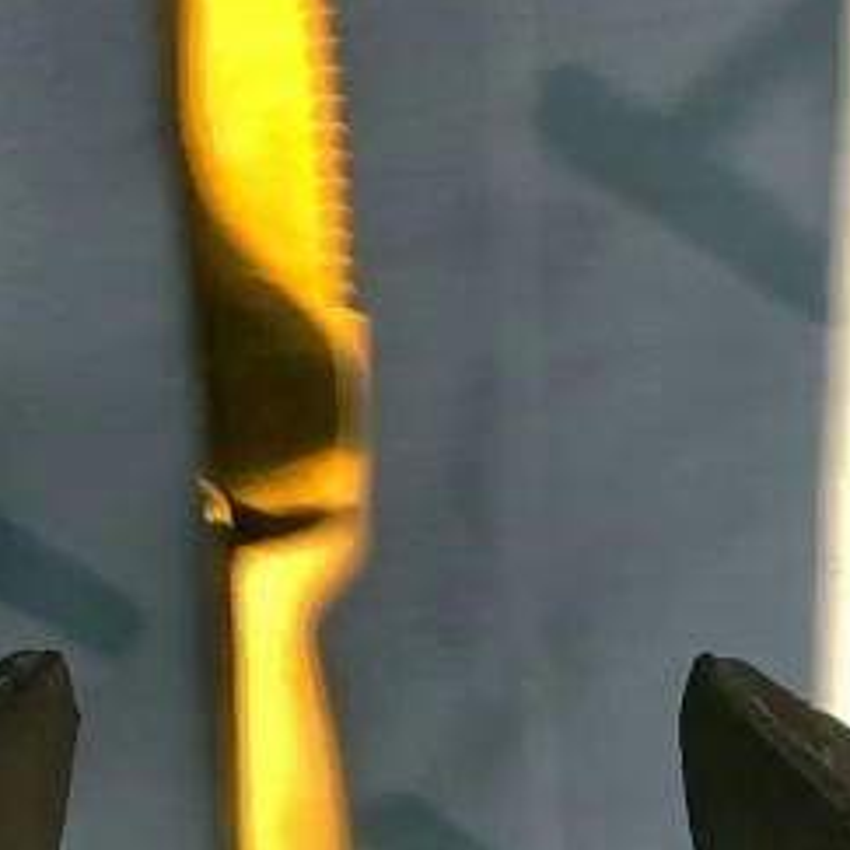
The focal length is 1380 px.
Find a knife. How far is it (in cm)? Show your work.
Position in the image: (260, 425)
Endpoints: (204, 405), (368, 392)
Span in pixels = sqrt((368 - 204)**2 + (405 - 392)**2) = 165 px
Real span ~ 1.9 cm
Depth = focal length * real span / span in pixels = 1380 * 1.9 / 165 = 15.9 cm
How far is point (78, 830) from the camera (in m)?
0.175
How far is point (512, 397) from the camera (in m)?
0.172
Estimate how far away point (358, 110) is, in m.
0.150
